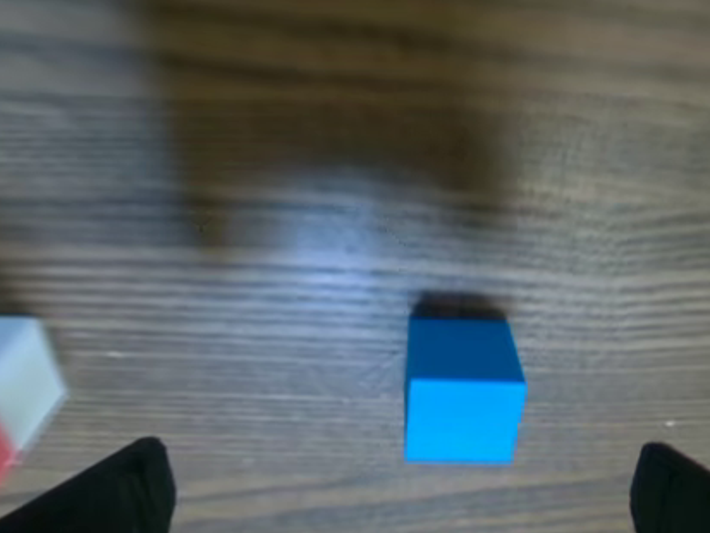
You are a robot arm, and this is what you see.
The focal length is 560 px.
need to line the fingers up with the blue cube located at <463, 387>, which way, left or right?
Right
